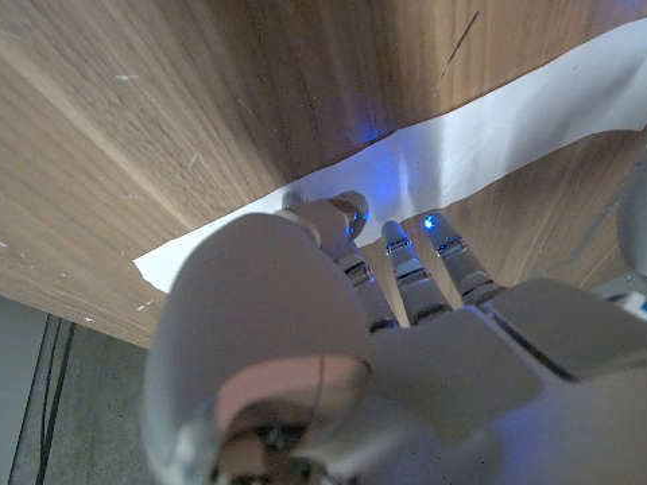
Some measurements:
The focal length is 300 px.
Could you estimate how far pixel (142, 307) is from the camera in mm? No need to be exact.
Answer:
195
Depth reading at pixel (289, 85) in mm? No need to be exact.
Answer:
125
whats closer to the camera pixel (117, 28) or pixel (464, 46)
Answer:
pixel (117, 28)
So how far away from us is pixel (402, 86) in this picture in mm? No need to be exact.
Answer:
139
